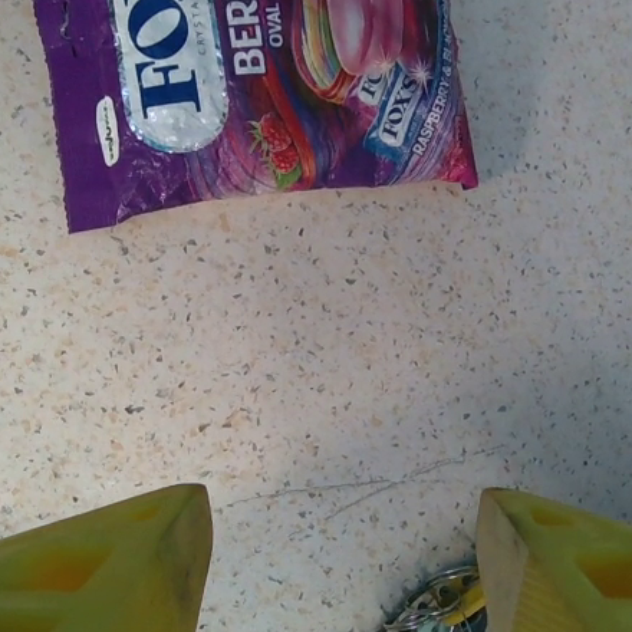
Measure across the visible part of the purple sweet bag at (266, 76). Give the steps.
True size ≈ 15.4 cm
Edge pixels: (52, 100), (456, 56)
Apparent size = sqrt((456 - 52)^2 + (100 - 56)^2) = 406 px
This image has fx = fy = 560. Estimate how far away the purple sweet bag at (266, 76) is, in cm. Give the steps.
Depth = focal length * true size / apparent size = 560 * 15.4 / 406 = 21.2 cm
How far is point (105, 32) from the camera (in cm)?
18.7
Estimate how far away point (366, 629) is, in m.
0.228
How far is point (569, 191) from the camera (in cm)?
27.2
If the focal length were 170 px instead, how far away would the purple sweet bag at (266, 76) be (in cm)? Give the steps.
Depth = focal length * true size / apparent size = 170 * 15.4 / 406 = 6.4 cm
